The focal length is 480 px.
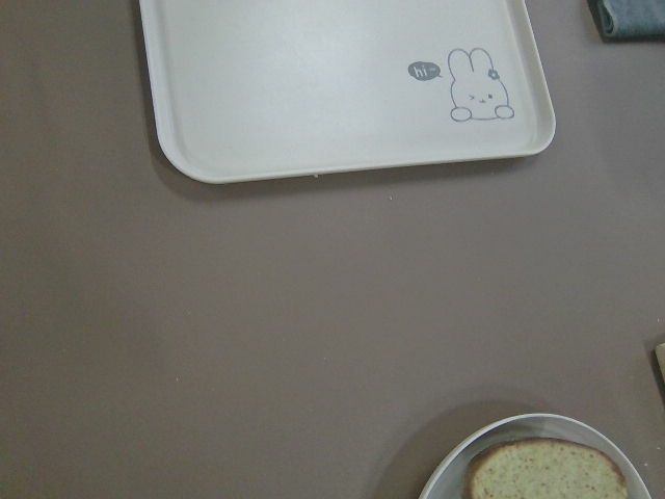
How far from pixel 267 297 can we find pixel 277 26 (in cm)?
19.6

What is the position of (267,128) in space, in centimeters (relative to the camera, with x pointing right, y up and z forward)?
(-4.5, 8.5, 33.3)

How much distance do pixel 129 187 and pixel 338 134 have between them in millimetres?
145

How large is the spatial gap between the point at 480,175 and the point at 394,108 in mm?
85

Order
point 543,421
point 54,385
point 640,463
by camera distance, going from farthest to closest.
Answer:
point 640,463
point 543,421
point 54,385

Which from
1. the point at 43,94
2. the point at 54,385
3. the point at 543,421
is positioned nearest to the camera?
the point at 54,385

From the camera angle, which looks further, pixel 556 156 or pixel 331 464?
pixel 556 156

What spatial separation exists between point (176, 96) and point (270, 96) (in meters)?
0.06

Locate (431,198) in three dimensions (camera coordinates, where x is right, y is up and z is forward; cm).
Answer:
(7.4, 4.1, 36.1)

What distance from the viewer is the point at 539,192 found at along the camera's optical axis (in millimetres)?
391

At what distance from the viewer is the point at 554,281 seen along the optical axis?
38.0cm

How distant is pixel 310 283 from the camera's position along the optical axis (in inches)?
12.71

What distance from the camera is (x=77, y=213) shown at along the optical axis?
0.949ft

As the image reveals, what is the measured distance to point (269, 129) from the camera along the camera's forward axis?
33.3cm

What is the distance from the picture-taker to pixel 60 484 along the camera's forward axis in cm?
26.2

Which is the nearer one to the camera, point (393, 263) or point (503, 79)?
point (393, 263)

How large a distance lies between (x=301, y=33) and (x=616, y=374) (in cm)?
35.8

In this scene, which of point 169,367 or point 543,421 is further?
point 543,421

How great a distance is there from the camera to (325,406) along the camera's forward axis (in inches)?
12.24

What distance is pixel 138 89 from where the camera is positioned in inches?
12.32

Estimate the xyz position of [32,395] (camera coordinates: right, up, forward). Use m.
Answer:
(-0.166, -0.079, 0.266)

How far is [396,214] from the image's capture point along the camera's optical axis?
0.35 meters

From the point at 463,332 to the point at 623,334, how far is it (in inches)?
5.80
